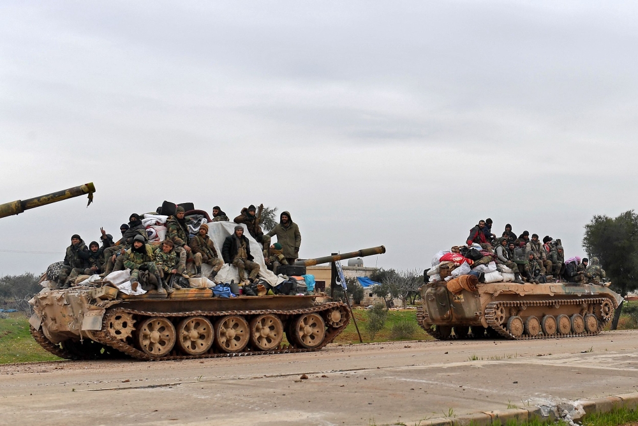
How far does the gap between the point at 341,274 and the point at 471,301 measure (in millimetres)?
3606

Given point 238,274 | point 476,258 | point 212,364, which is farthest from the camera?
point 476,258

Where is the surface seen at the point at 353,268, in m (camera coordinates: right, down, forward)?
(3.17, 5.15, 70.62)

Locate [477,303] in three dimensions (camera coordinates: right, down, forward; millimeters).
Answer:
(4270, 2440, 20500)

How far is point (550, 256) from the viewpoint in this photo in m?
23.5

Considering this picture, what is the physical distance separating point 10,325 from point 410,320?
1893cm

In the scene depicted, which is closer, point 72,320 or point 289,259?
point 72,320

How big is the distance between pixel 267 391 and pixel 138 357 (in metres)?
7.70

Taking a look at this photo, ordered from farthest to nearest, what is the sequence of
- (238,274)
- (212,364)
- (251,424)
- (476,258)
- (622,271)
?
(622,271) → (476,258) → (238,274) → (212,364) → (251,424)

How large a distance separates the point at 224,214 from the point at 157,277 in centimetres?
367

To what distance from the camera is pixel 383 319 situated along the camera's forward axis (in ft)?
113

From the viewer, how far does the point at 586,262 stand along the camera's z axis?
24.4 meters

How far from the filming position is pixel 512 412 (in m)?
6.75

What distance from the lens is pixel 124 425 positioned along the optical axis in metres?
5.93

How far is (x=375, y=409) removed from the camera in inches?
269

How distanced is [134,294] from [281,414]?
28.3 feet

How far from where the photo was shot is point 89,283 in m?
15.1

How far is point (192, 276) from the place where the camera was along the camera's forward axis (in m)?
15.7

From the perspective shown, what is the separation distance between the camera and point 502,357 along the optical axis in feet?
40.4

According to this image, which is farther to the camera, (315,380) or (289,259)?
(289,259)

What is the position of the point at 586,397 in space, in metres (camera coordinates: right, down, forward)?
(2.71, 1.87, 7.71)

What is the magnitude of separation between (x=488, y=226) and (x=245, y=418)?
1744 cm
